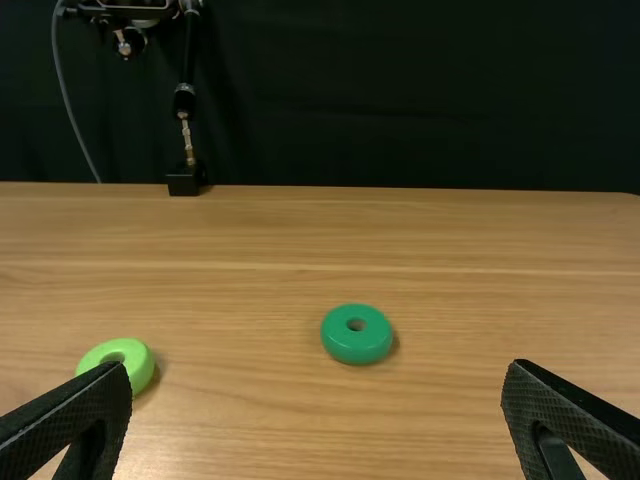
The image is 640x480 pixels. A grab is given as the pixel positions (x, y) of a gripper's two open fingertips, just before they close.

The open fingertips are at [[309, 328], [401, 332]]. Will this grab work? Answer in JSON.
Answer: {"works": true}

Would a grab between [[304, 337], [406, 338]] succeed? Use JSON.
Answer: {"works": true}

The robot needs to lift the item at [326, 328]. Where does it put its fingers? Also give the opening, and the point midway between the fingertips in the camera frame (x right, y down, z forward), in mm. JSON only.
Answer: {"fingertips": [[309, 335], [404, 344]], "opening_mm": 78, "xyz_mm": [35, 82, 323]}

